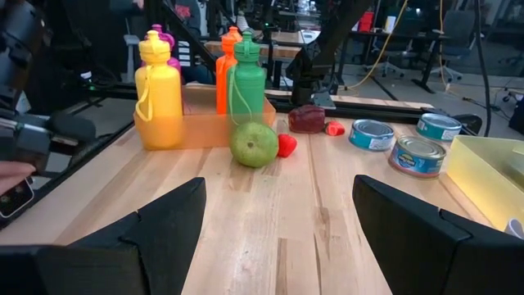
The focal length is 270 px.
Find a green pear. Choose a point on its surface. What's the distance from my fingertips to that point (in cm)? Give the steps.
Where the fingertips would meet: pixel (286, 190), depth ~ 10.9 cm
Green pear: pixel (254, 140), depth ~ 41.4 cm
Ahead = object depth - fingertip depth = 41.4 - 10.9 = 30.5 cm
Right of the fingertips ~ -2.1 cm
Down from the fingertips ~ -2.5 cm
Total distance = sqrt(ahead**2 + right**2 + down**2) = sqrt(30.5**2 + (-2.1)**2 + (-2.5)**2) = 30.7 cm
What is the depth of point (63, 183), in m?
0.382
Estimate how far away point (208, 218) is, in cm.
34.1
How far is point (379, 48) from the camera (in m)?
4.261
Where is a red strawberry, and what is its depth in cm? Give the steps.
Location: (286, 139)
Edges: (287, 157), (288, 134)
Size in the image = sqrt((288 - 287)**2 + (157 - 134)**2) = 23 px
True size ~ 4.0 cm
Distance from the camera = focal length * true size / size in the image = 270 * 4.0 / 23 = 47.0 cm
